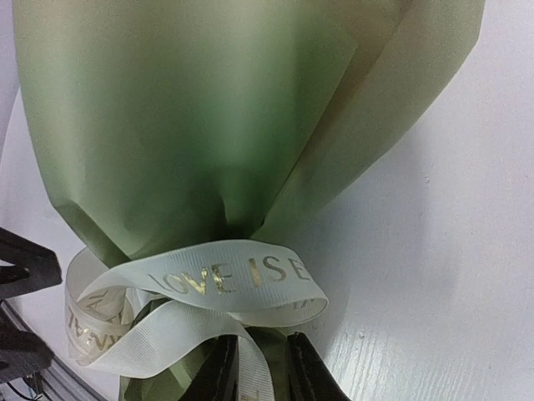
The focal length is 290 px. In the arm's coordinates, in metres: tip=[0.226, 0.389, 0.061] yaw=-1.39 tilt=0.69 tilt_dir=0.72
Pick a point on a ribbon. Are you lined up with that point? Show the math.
Ribbon: pixel (225, 276)
Going straight down, the gripper lands at: (310, 304)
Gap right in the picture: about -0.004 m
Gap up in the picture: about 0.028 m
Picture right, in the arm's axes = (cos(yaw), sin(yaw)) = (cos(-1.39), sin(-1.39)) = (0.180, -0.984)
Picture up, in the arm's axes = (-sin(yaw), cos(yaw)) = (0.984, 0.180)
Move = gap right * picture right + gap up * picture up = -0.004 * (0.180, -0.984) + 0.028 * (0.984, 0.180) = (0.027, 0.009) m
Goal = tip + move = (0.226, 0.389) + (0.027, 0.009) = (0.253, 0.398) m
Distance to move = sqrt(0.027^2 + 0.009^2) = 0.028 m
Lined up (within 0.02 m)? 0.028 >= 0.02, so no
